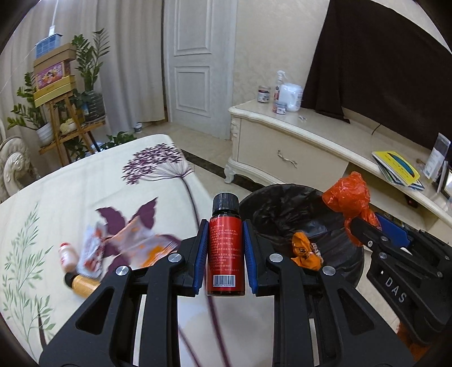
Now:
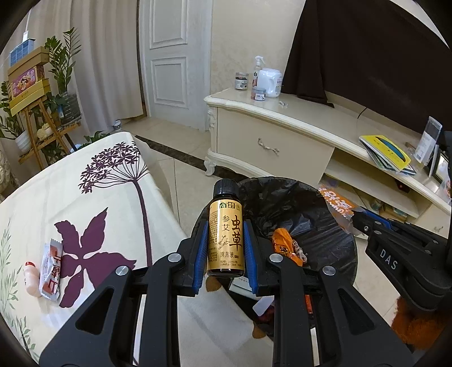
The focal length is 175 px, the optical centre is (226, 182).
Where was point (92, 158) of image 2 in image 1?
[134, 155]
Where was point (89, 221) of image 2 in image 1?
[137, 208]
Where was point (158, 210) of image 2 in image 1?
[205, 202]
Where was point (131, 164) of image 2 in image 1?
[175, 163]
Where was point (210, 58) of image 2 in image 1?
[234, 69]
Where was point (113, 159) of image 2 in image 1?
[157, 158]
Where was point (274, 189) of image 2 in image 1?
[294, 195]
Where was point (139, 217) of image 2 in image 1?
[190, 207]
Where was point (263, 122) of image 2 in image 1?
[283, 135]
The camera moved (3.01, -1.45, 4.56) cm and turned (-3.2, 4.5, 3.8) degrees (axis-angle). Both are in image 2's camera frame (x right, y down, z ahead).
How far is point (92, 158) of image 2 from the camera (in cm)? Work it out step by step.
In image 1: (134, 155)
Lens distortion: too large to triangulate
Depth ≈ 23.7 cm
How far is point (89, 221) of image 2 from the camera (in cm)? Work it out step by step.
In image 1: (137, 208)
Lens distortion: too large to triangulate
Depth ≈ 15.4 cm
